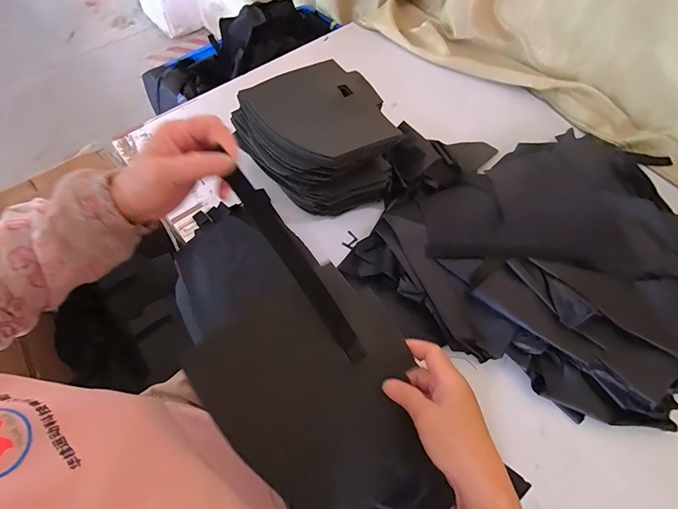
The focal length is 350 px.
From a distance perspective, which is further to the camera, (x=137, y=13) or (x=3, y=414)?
(x=137, y=13)

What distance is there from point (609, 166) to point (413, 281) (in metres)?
0.416

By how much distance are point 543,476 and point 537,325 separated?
0.187 metres

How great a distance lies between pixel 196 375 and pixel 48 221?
377mm

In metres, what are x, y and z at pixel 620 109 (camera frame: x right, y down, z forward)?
(0.597, -0.308, 0.762)

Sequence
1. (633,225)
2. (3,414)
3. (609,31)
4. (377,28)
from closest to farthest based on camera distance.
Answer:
(3,414)
(633,225)
(609,31)
(377,28)

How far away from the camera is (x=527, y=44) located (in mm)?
818

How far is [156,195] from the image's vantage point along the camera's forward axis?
29.7 centimetres

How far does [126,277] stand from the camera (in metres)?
1.023

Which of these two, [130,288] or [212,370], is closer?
[212,370]

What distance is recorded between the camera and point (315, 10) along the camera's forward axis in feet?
3.883

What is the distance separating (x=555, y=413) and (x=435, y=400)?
0.269 metres

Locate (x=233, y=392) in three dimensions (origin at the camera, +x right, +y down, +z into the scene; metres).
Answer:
(-0.178, 0.231, 0.591)

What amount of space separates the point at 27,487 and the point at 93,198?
0.695 feet

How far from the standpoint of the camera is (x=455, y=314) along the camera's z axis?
1.733 feet

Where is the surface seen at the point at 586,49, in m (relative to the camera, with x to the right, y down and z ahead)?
(0.529, -0.439, 0.762)

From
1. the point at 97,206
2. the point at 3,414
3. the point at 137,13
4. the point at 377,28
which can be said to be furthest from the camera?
the point at 137,13

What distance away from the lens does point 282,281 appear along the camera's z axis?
61.4cm

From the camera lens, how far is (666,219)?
56.8cm

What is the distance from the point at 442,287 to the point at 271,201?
1.095ft

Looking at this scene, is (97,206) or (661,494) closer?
(97,206)

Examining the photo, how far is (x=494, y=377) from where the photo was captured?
1.691 ft

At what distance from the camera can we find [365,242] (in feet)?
1.994
